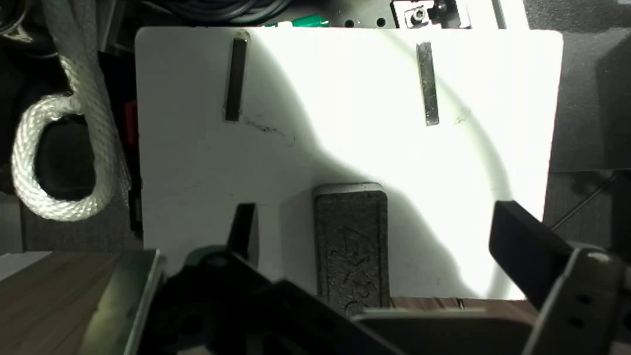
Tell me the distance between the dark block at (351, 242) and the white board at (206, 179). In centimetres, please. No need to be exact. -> 12cm
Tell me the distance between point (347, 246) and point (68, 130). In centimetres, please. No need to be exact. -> 26cm
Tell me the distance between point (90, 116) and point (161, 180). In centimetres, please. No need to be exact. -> 7cm
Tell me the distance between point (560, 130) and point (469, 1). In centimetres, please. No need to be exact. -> 13cm
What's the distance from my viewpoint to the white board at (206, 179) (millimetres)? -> The depth is 319mm.
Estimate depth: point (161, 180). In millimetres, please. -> 320mm.
